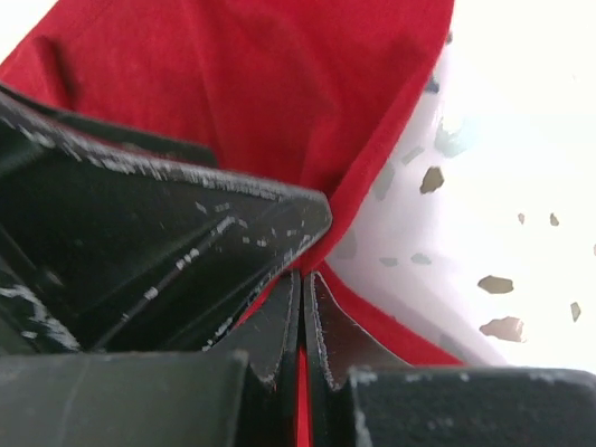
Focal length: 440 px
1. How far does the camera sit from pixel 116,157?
about 0.092 metres
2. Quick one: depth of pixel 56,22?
about 0.249 metres
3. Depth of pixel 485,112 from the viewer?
about 0.174 metres
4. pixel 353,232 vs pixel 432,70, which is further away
pixel 353,232
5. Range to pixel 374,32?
about 0.178 metres
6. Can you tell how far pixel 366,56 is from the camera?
about 0.181 metres
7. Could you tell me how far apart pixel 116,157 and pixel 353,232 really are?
about 0.132 metres
